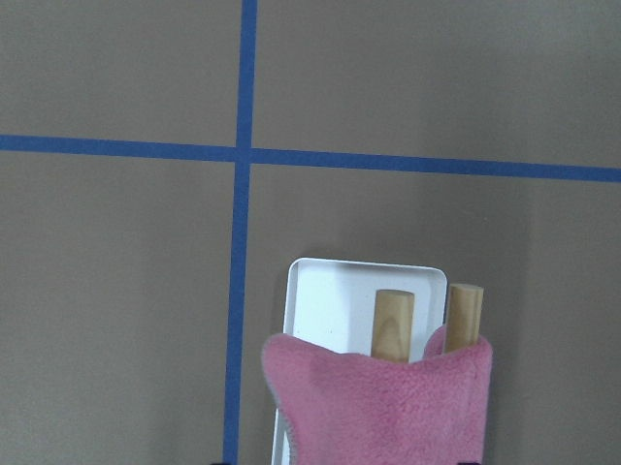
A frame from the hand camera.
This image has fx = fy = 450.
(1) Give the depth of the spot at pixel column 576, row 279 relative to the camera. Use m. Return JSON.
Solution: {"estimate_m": 0.320}
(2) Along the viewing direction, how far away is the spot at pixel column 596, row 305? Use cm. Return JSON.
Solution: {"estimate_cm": 32.1}
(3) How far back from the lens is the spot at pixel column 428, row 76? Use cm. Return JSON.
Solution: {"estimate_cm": 30.6}
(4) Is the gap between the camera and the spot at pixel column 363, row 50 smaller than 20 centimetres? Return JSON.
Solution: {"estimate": false}
